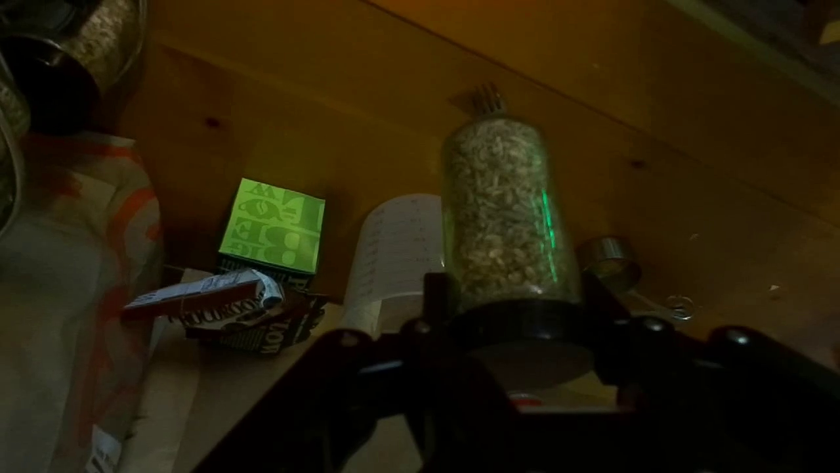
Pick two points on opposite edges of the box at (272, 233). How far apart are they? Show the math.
Real size ≈ 6.7 cm
Endpoints: (227, 224), (318, 243)
Size in the image = √((318 - 227)² + (243 - 224)²) = 93 px
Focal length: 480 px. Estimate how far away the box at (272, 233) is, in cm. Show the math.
Depth = focal length · real size / size in the image = 480 · 6.7 / 93 = 34.6 cm
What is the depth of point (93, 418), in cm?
30.1
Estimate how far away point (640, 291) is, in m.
0.501
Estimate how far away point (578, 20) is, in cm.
30.3
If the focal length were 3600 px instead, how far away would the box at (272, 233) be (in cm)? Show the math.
Depth = focal length · real size / size in the image = 3600 · 6.7 / 93 = 259.4 cm
